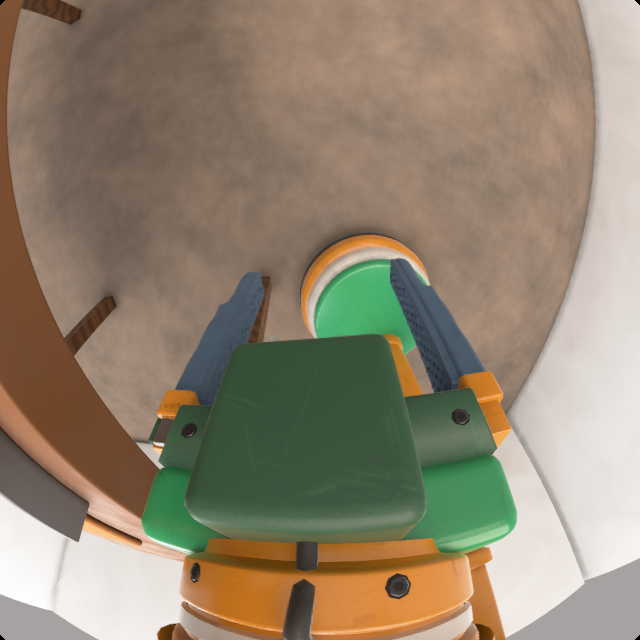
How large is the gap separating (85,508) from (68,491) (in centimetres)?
1.7

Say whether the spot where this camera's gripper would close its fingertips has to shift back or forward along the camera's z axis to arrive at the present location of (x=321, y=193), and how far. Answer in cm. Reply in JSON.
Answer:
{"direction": "forward", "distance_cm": 56.4}

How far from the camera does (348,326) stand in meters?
0.748

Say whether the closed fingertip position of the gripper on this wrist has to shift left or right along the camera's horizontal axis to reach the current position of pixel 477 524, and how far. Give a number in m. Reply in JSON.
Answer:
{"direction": "right", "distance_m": 0.025}

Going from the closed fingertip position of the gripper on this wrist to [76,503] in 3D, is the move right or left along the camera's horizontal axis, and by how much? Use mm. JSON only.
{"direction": "left", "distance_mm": 145}

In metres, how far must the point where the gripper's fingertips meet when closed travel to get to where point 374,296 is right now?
0.556

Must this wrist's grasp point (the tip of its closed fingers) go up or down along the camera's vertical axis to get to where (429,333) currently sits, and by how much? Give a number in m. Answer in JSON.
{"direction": "down", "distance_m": 0.032}

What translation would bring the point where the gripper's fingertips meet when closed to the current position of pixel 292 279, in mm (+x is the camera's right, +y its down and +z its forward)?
(-93, -105, 707)

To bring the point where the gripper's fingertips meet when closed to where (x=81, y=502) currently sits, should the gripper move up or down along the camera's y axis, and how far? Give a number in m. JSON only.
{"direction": "down", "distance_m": 0.135}

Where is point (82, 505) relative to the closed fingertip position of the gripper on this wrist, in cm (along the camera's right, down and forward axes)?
(-14.4, 13.7, -7.9)

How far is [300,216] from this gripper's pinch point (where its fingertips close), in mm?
663

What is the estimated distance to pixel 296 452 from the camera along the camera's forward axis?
0.105ft

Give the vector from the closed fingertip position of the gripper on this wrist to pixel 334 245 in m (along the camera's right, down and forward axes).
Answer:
(0.038, -0.186, 0.590)

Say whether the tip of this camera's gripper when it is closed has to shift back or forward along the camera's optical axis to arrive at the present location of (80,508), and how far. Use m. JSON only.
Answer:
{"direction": "back", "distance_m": 0.081}

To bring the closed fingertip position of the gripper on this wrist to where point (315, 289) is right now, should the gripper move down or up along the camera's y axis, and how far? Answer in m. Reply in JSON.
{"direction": "up", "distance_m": 0.055}

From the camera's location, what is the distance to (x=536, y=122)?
0.576 metres

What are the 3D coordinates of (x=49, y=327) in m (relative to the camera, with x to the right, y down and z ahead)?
(-0.108, 0.003, 0.069)

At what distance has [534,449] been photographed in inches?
46.94
